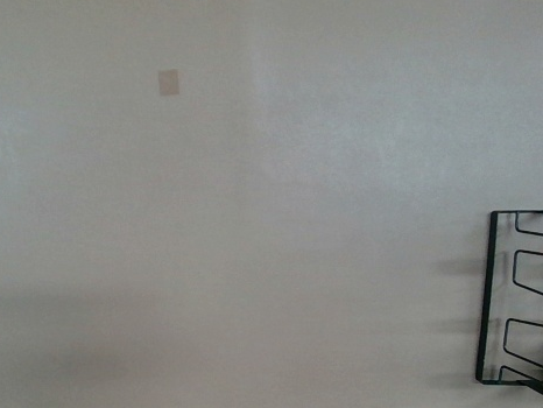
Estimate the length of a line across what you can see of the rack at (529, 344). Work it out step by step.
True size: about 22.8 cm
Edges: (527, 210), (527, 386)
Apparent size = 386 - 210 = 176 px
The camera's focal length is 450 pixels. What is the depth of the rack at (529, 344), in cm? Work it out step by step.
Depth = focal length * true size / apparent size = 450 * 22.8 / 176 = 58.3 cm
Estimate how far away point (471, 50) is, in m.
0.543
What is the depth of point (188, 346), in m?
0.593
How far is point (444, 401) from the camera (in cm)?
60.1
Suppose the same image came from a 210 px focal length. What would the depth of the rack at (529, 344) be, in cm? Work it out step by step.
Depth = focal length * true size / apparent size = 210 * 22.8 / 176 = 27.2 cm
